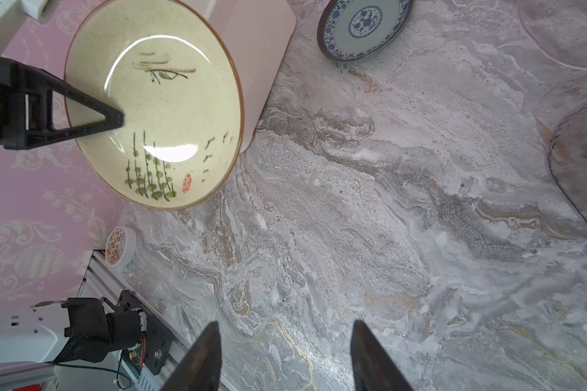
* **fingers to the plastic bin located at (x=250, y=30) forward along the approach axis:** 16.8in
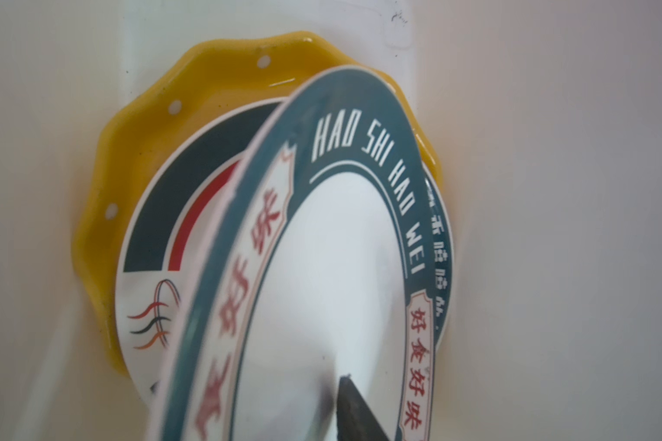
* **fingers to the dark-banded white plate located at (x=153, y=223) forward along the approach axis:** 2.0in
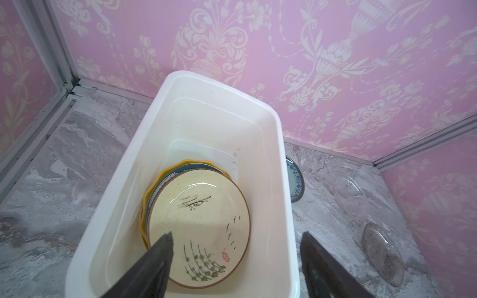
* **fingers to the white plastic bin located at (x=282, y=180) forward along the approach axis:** 6.1in
